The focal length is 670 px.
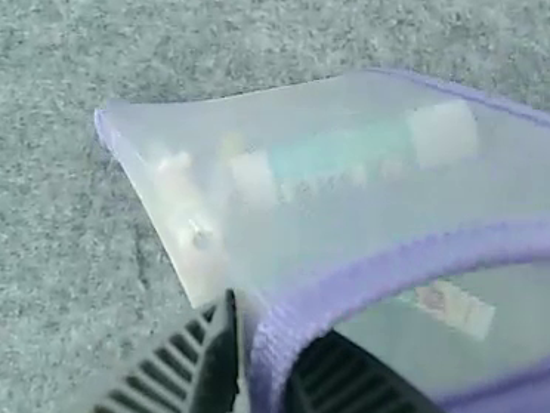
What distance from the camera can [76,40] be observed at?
0.987ft

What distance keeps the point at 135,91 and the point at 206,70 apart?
0.109ft

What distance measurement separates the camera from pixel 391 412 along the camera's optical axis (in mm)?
99

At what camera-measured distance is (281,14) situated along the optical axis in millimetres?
315

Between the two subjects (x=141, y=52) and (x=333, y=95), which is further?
(x=141, y=52)

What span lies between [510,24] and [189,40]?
0.158 m

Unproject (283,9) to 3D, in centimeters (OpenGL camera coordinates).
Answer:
(0.4, 9.3, -31.5)

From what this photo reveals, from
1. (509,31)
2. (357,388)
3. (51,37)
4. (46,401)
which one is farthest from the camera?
(509,31)

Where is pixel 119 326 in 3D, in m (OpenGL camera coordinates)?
(-0.065, -0.050, -0.281)

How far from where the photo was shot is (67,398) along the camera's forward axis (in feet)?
0.902

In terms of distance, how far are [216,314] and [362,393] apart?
3.6cm

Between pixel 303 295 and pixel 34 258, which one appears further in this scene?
pixel 34 258

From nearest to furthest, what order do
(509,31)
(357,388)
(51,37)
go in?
(357,388) → (51,37) → (509,31)

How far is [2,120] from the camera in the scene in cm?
29.1

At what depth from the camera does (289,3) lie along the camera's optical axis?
0.316 metres

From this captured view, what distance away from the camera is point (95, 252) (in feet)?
0.936

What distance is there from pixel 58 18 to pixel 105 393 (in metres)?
0.239

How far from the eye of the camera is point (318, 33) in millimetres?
315

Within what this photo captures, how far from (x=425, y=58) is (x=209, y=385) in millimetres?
247

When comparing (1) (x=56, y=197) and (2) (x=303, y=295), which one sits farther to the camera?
(1) (x=56, y=197)

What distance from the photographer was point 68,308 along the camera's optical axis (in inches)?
11.03

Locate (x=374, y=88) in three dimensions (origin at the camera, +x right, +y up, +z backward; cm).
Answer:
(4.3, 5.1, -28.5)
